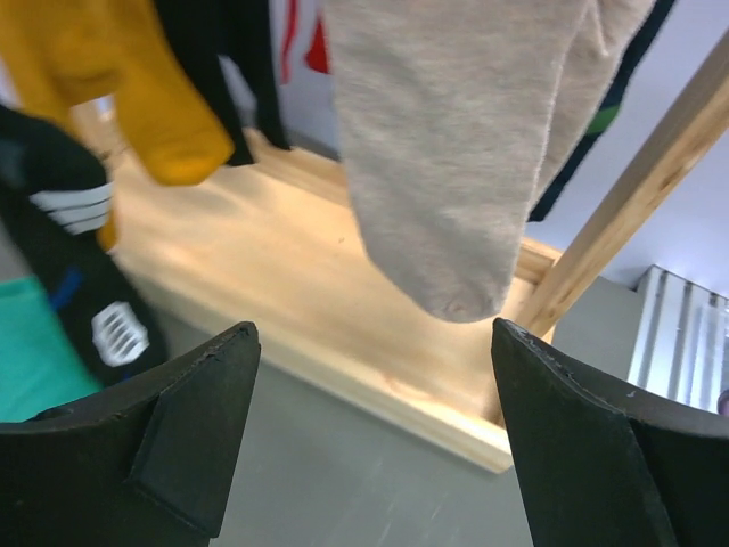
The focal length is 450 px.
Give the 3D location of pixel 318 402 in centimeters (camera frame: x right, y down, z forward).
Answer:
(-4.7, 11.7, 40.5)

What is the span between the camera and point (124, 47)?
0.323 metres

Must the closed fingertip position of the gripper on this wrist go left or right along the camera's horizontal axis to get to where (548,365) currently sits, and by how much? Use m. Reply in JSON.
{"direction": "right", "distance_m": 0.040}

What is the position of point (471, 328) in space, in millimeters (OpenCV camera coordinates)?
(105, 57, 463)

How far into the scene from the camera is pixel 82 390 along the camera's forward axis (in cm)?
31.0

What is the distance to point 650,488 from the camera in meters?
0.062

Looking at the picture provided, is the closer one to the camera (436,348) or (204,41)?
(204,41)

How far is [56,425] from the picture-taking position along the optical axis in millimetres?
64

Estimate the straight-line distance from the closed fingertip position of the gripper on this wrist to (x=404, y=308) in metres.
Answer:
0.323

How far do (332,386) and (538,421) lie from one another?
31.3 centimetres

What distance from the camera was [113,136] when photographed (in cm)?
53.5

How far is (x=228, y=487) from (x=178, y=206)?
461 millimetres

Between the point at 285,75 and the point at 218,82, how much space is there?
22.6 centimetres

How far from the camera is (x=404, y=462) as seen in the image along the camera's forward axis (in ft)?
1.255

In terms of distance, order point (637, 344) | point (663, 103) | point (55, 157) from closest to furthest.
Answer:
point (55, 157) → point (663, 103) → point (637, 344)

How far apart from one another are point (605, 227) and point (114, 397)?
280 millimetres

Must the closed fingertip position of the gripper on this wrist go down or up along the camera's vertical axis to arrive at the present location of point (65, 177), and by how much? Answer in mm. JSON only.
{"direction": "up", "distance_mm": 80}

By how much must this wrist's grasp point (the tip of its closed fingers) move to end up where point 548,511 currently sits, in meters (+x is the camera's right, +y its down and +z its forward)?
(0.040, 0.035, -0.049)

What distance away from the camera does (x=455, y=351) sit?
1.462ft

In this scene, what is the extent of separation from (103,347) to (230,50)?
25.6 cm

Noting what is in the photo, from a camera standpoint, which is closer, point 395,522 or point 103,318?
point 103,318

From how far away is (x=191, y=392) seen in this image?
0.097 metres

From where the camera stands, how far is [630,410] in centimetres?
7.5

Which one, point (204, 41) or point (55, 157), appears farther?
point (204, 41)

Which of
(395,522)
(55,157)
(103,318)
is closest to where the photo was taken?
(55,157)

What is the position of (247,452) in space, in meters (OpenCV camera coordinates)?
(-0.103, 0.150, 0.372)

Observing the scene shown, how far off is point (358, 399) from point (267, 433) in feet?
0.275
